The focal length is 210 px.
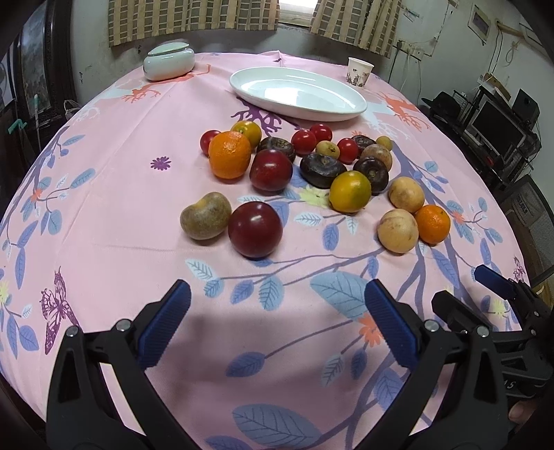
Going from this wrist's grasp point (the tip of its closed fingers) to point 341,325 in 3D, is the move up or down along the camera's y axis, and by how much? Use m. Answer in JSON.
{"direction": "down", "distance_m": 0.040}

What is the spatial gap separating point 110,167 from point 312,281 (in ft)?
0.825

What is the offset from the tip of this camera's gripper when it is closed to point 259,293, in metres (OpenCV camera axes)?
(-0.012, 0.016, 0.010)

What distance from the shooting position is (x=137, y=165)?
0.199 metres

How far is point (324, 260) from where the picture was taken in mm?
160

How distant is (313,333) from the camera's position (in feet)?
0.417

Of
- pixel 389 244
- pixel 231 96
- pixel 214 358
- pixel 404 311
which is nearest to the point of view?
pixel 404 311

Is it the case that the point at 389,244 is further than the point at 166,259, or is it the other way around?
the point at 389,244

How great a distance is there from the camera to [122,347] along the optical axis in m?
0.050

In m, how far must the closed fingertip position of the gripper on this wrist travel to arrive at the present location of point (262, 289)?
0.021

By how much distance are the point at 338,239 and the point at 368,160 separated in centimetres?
9.6

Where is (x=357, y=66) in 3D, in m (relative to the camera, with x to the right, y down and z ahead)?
(0.206, -0.390, 0.413)

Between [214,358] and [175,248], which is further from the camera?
[175,248]

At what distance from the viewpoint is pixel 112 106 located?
0.901 feet

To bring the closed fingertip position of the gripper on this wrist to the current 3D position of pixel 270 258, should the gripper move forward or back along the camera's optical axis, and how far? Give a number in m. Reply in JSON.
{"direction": "forward", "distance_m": 0.027}

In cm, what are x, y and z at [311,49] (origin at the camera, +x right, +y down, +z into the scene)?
(18.5, -90.8, 85.9)

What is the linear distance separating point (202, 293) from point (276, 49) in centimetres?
118.9

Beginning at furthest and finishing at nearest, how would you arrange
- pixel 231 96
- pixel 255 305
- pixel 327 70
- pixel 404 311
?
pixel 327 70, pixel 231 96, pixel 255 305, pixel 404 311

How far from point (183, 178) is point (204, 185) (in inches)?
1.00

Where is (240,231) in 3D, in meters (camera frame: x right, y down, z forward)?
(-0.024, 0.008, 0.139)

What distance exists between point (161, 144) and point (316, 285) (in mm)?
237

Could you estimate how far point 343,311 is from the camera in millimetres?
137

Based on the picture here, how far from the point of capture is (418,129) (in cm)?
36.1

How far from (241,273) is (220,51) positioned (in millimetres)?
1176

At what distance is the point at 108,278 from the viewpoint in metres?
0.125

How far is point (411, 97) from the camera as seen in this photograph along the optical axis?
1038 mm

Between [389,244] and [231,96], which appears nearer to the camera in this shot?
[389,244]
